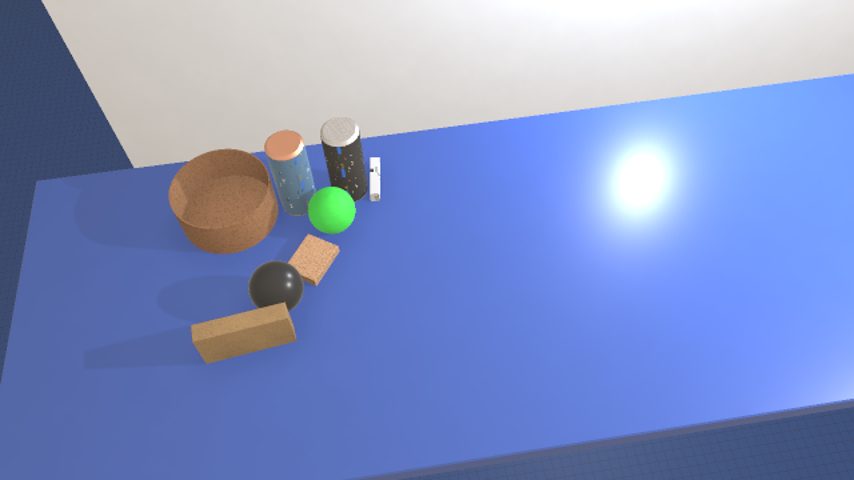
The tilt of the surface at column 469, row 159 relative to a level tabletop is 0 deg.
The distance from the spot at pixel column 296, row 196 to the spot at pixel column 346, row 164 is 8.7 cm.
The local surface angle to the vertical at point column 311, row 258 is 90 deg.
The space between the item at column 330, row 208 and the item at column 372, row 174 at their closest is 3.3 cm.
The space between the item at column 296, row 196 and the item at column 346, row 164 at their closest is 2.3 cm.
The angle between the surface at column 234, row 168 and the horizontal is 88 deg.
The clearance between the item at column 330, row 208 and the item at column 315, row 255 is 1.0 cm.
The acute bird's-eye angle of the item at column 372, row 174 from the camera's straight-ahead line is 0 deg.
